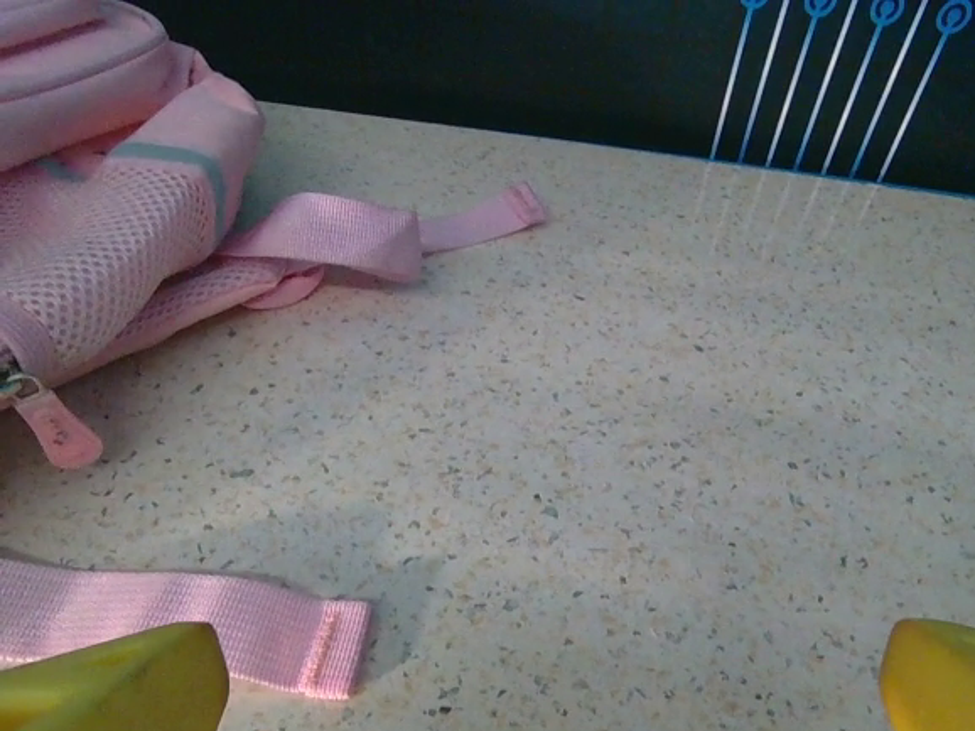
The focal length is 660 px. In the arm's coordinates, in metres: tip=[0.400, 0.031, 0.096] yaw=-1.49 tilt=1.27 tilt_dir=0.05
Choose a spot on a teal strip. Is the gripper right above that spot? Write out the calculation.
Teal strip: at (132, 147)
Going straight down, the gripper lands: below the image
Error right in the image ≈ -0.145 m
Error up in the image ≈ 0.186 m
Image right, in the arm's axes = (cos(yaw), sin(yaw)) = (cos(-1.49), sin(-1.49)) = (0.081, -0.997)
Image up, in the arm's axes = (-sin(yaw), cos(yaw)) = (0.997, 0.081)
Move = error right × image right + error up × image up = -0.145 × (0.081, -0.997) + 0.186 × (0.997, 0.081) = (0.174, 0.160) m
New position = tip + move = (0.400, 0.031) + (0.174, 0.160) = (0.574, 0.191) m
Length of the move = √(0.174² + 0.160²) = 0.236 m
Lined up (within 0.02 m)? 0.236 ≥ 0.02, so no
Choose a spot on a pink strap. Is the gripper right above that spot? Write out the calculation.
Pink strap: at (287, 640)
Going straight down, the gripper lands: below the image
Error right in the image ≈ -0.063 m
Error up in the image ≈ 0.041 m
Image right, in the arm's axes = (cos(yaw), sin(yaw)) = (cos(-1.49), sin(-1.49)) = (0.081, -0.997)
Image up, in the arm's axes = (-sin(yaw), cos(yaw)) = (0.997, 0.081)
Move = error right × image right + error up × image up = -0.063 × (0.081, -0.997) + 0.041 × (0.997, 0.081) = (0.036, 0.066) m
New position = tip + move = (0.400, 0.031) + (0.036, 0.066) = (0.436, 0.097) m
Length of the move = √(0.036² + 0.066²) = 0.075 m
Lined up (within 0.02 m)? 0.075 ≥ 0.02, so no
